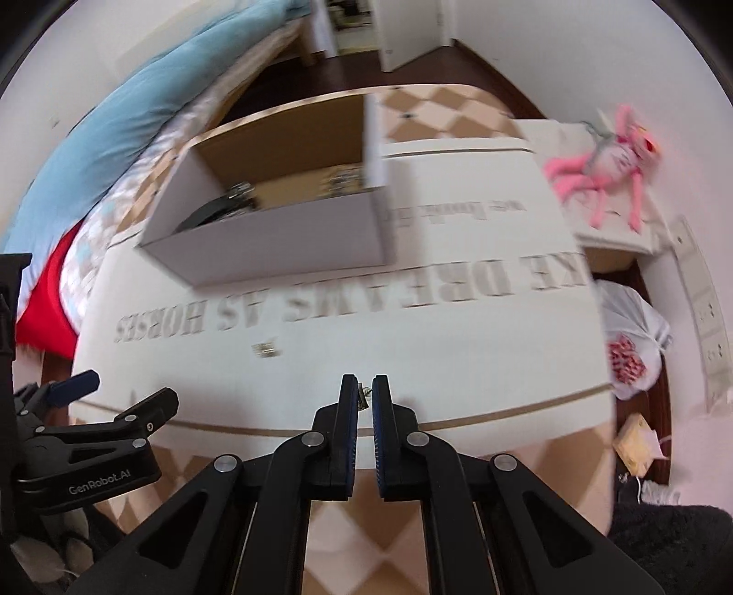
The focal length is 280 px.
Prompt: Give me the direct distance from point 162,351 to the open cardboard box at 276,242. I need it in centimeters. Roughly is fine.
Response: Roughly 15 centimeters

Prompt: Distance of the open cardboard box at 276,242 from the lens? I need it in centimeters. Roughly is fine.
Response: Roughly 16 centimeters

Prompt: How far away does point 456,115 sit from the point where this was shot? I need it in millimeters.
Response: Roughly 249 millimeters

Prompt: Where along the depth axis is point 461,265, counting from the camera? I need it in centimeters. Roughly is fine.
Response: Roughly 18 centimeters

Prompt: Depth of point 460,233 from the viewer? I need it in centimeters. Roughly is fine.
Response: Roughly 19 centimeters

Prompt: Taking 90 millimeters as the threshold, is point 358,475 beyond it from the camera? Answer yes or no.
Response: Yes

